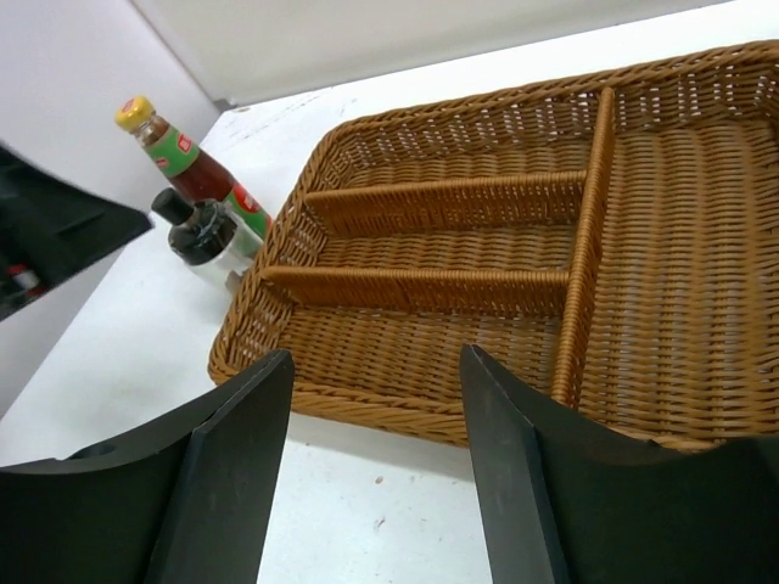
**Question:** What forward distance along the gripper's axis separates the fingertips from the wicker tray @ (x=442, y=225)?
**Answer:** 0.231m.

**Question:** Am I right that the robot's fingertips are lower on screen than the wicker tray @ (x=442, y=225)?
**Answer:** Yes.

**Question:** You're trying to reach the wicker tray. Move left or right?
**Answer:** Right.

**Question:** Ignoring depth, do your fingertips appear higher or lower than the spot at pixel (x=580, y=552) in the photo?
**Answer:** Higher.

